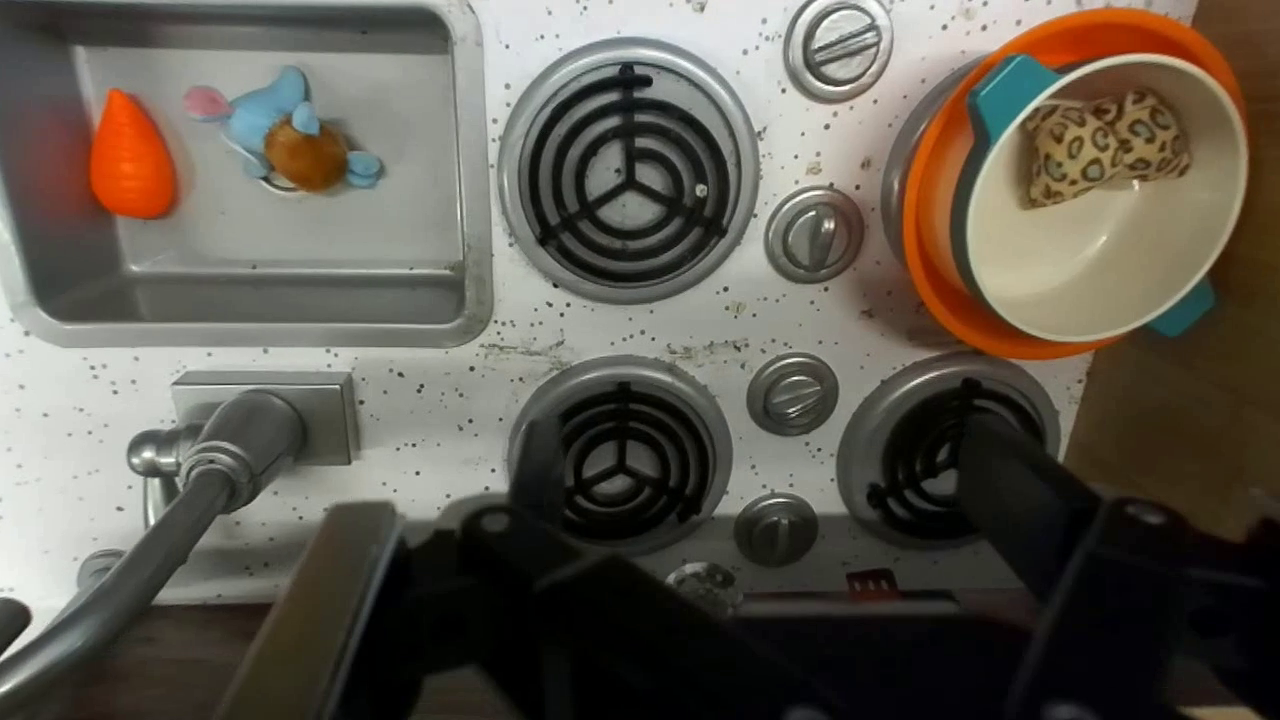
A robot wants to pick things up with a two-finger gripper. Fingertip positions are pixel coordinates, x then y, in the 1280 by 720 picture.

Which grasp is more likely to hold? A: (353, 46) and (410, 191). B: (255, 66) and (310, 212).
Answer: B

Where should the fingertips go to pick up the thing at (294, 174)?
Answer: [[230, 152], [350, 122]]

